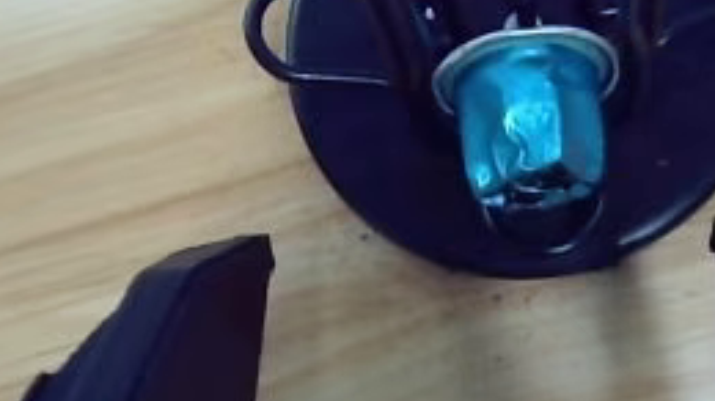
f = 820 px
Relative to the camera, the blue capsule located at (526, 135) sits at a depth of 14.6 cm.
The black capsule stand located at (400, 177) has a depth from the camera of 18.3 cm.
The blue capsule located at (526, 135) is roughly 2.7 cm across.
